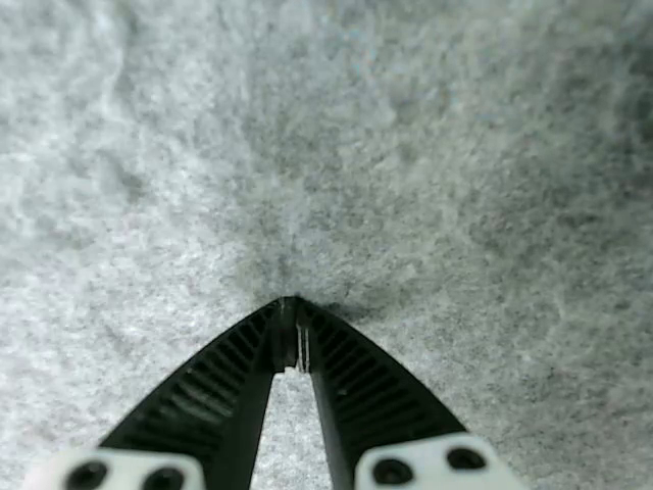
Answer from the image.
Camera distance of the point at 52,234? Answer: Close to 12.7cm.
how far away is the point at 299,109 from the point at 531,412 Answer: roughly 13.4cm
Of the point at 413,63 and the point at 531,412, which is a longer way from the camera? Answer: The point at 531,412 is further.
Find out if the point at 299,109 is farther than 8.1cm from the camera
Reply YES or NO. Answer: YES
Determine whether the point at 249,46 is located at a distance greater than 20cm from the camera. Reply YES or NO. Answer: NO
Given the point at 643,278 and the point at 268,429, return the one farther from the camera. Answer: I think the point at 268,429.
